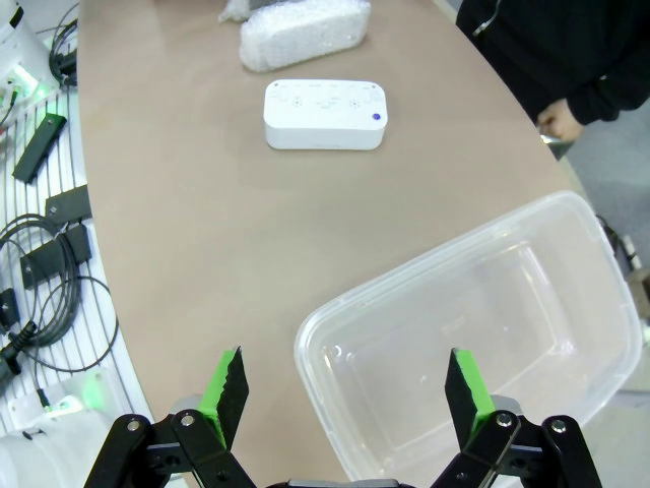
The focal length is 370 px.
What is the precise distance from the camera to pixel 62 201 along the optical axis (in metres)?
0.520

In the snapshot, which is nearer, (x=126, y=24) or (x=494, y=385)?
(x=494, y=385)

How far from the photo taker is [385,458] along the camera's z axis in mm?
337

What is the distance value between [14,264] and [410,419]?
2.232 feet

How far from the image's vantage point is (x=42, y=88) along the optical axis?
1.909 feet

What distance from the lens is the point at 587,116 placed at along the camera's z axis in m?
0.529

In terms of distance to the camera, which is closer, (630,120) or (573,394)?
(573,394)

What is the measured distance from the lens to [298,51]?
1.405 ft

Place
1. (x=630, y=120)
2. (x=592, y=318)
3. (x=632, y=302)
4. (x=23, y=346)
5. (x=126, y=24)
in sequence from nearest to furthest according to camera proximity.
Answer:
(x=632, y=302) < (x=592, y=318) < (x=23, y=346) < (x=126, y=24) < (x=630, y=120)

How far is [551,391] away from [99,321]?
634 mm

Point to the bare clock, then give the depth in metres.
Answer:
[325,114], 0.381 metres

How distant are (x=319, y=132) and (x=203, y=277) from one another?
0.647 ft

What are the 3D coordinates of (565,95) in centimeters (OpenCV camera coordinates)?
(44.1, -28.8, 53.8)

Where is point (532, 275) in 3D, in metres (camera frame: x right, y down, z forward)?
(0.249, 0.028, 0.397)

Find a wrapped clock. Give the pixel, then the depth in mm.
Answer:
[304,32], 399 mm

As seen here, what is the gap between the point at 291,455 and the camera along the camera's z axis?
33.3cm

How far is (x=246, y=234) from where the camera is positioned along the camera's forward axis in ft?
1.281

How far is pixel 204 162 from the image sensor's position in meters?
0.410

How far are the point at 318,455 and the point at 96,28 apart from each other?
722 millimetres
